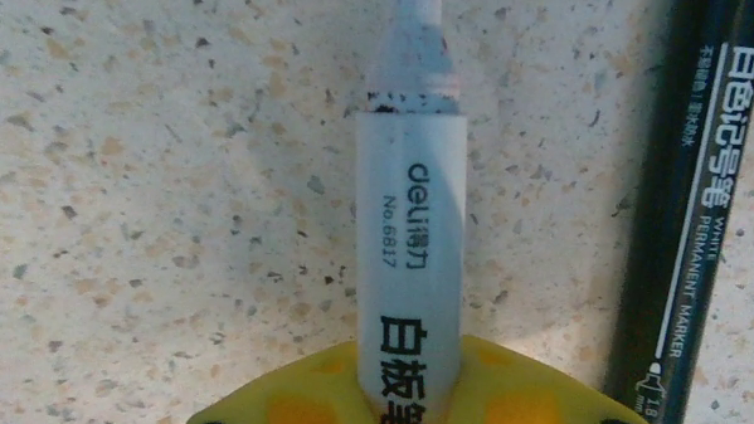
Question: Going left to right through the image, is the black pen @ (699,155) the first of the black pen @ (699,155) and the uncapped red pen @ (412,204) you would count?
Answer: No

Question: To approach the uncapped red pen @ (412,204) from the side facing the black pen @ (699,155), do I come in from the left or right, in the camera view?
Answer: Right

